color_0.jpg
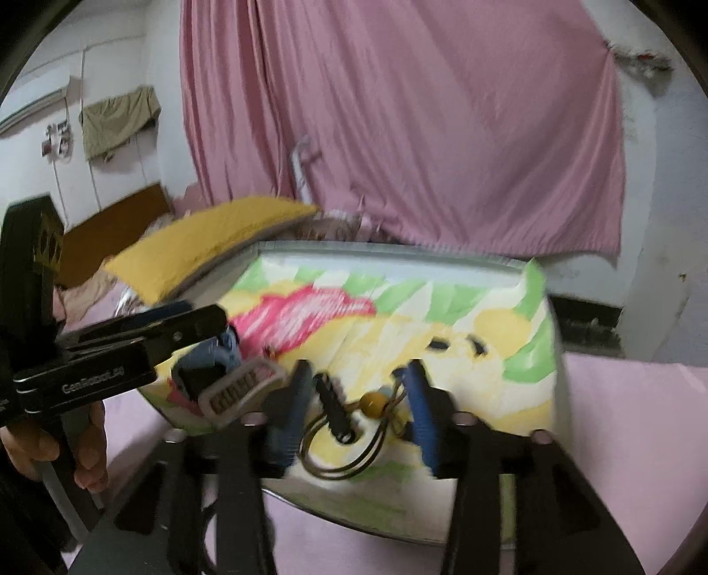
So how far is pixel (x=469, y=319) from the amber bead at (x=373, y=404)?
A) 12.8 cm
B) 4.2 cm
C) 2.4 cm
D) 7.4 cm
A) 12.8 cm

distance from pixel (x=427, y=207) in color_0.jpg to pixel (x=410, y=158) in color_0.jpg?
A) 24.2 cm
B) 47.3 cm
A) 24.2 cm

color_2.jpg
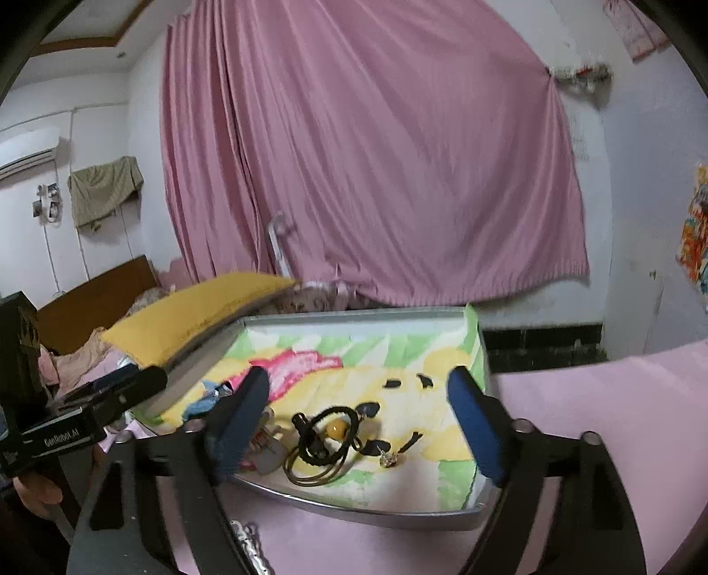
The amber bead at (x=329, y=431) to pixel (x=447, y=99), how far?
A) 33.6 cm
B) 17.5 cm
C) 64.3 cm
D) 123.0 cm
D) 123.0 cm

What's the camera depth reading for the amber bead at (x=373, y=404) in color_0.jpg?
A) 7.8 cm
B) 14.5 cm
B) 14.5 cm

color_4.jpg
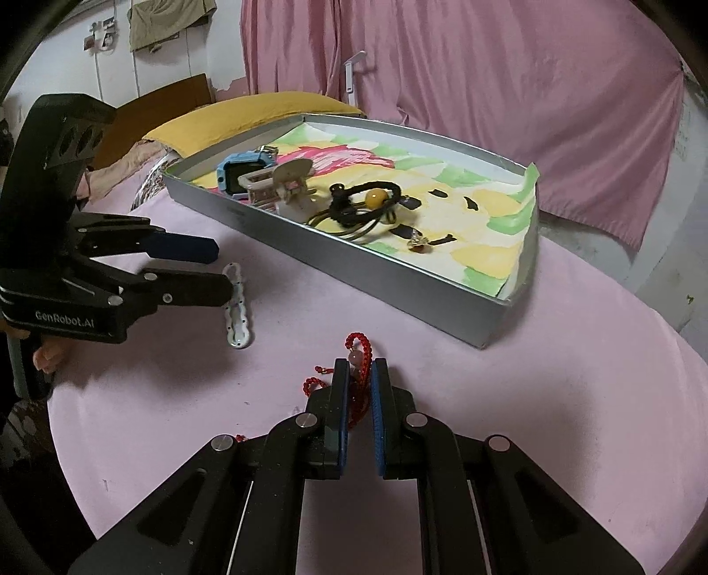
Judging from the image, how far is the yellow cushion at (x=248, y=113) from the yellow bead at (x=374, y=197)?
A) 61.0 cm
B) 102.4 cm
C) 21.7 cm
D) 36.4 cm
A) 61.0 cm

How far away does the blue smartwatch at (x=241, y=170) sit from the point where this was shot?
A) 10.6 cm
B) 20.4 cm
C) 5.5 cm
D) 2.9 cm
B) 20.4 cm

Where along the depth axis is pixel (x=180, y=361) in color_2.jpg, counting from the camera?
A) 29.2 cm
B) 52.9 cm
B) 52.9 cm

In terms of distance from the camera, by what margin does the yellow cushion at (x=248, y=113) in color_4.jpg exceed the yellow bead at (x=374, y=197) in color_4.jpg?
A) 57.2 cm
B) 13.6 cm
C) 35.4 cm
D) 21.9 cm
C) 35.4 cm

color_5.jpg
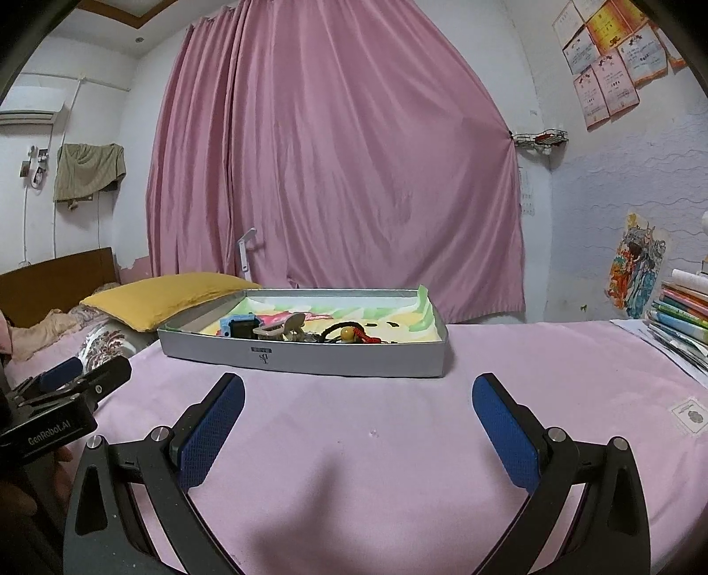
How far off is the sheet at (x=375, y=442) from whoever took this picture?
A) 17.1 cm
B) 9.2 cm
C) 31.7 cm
A) 17.1 cm

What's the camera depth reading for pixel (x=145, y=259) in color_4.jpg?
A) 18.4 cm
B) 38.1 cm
A) 18.4 cm

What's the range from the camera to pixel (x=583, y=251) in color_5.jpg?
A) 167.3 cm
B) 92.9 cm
B) 92.9 cm

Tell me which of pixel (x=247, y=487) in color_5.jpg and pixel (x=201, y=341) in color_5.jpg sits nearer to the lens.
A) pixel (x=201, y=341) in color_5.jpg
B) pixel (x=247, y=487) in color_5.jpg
B) pixel (x=247, y=487) in color_5.jpg

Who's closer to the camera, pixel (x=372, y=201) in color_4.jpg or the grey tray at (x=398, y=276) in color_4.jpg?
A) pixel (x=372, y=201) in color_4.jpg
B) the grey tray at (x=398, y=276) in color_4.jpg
B) the grey tray at (x=398, y=276) in color_4.jpg

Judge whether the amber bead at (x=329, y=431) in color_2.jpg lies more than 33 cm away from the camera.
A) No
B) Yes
A) No

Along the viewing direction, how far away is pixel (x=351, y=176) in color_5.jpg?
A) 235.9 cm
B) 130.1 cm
B) 130.1 cm

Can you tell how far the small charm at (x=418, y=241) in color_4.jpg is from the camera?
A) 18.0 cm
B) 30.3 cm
A) 18.0 cm

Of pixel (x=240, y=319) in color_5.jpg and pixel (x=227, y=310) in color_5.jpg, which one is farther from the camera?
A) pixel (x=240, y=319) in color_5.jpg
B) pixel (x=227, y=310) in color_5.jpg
B) pixel (x=227, y=310) in color_5.jpg

